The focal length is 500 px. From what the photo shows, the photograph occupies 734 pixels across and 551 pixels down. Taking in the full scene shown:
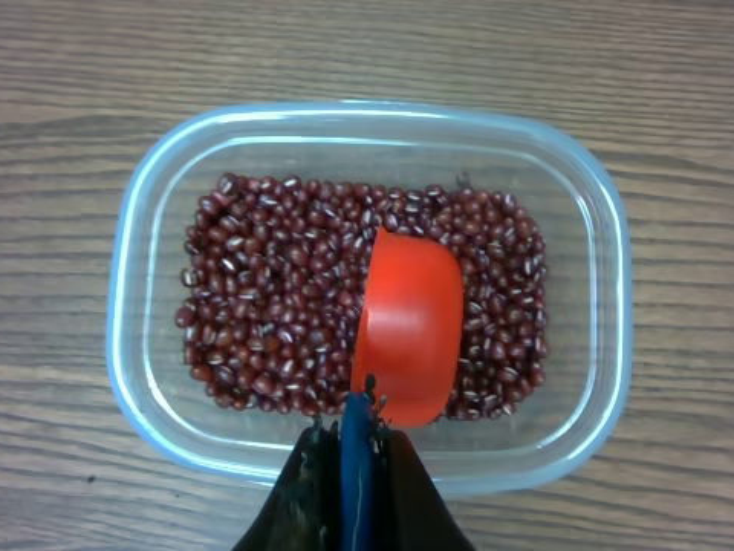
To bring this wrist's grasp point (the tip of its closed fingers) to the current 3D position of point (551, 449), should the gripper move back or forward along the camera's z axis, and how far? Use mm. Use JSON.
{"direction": "forward", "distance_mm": 52}

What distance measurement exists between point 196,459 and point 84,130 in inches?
6.81

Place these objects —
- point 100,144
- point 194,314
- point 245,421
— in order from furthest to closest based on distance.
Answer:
point 100,144 > point 245,421 > point 194,314

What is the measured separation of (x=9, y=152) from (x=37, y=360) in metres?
0.099

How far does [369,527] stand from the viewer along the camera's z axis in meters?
0.071

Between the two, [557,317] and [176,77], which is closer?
[557,317]

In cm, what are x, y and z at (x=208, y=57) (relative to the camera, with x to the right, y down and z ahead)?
(-7.6, -10.5, 23.8)

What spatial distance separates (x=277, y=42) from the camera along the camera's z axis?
23.8cm

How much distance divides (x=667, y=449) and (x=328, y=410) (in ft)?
0.493

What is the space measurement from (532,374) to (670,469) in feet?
0.297

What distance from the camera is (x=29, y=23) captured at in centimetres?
24.0

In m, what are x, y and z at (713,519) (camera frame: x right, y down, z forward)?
(0.149, 0.105, 0.211)

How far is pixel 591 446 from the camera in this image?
14.4 centimetres

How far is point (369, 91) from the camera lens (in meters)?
0.235

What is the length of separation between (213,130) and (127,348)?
0.071 m

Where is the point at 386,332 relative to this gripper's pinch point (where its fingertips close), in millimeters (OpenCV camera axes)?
(5, -19, 43)

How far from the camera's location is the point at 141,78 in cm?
23.7

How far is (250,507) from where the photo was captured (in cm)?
21.3

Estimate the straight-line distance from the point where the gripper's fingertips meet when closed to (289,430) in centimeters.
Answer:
12.3

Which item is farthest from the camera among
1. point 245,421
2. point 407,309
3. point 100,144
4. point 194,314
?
point 100,144

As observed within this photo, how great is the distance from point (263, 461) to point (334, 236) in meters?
0.088

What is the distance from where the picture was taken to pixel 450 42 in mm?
237

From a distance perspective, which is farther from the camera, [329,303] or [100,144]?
[100,144]

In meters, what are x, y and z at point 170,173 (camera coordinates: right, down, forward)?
(-0.062, -0.032, 0.156)

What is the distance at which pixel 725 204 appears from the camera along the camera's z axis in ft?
0.747

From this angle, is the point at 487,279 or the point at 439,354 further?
the point at 487,279

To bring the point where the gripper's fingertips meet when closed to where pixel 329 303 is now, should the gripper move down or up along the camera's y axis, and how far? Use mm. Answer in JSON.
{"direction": "up", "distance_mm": 23}
